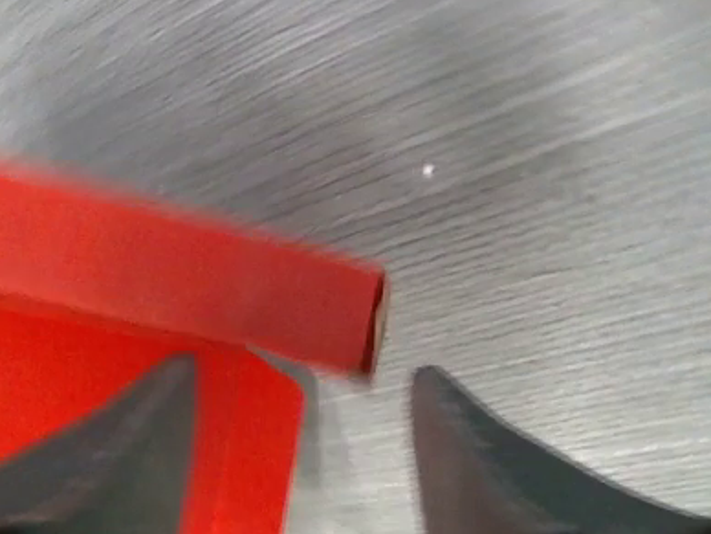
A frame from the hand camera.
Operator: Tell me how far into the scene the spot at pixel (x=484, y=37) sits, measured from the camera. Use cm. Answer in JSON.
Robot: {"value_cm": 19.1}
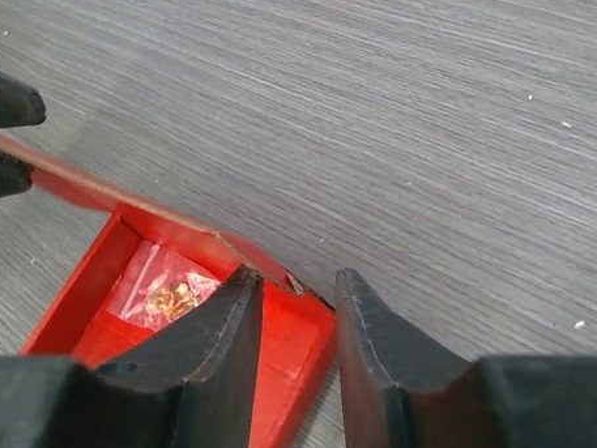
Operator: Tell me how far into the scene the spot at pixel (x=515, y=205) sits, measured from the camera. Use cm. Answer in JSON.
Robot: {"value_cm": 22.0}
